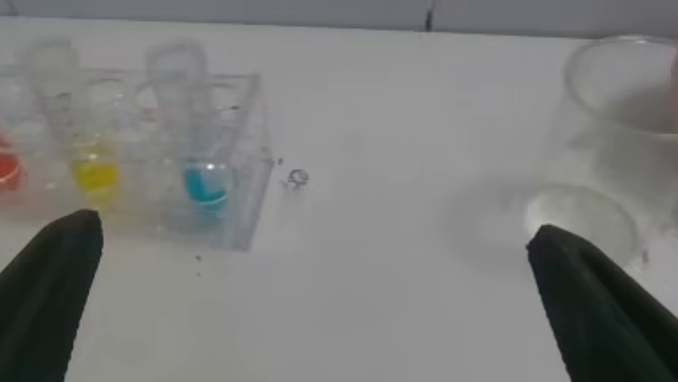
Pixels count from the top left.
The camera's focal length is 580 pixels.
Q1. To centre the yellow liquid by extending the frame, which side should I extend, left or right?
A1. Left

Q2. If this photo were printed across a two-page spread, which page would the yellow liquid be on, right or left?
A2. Left

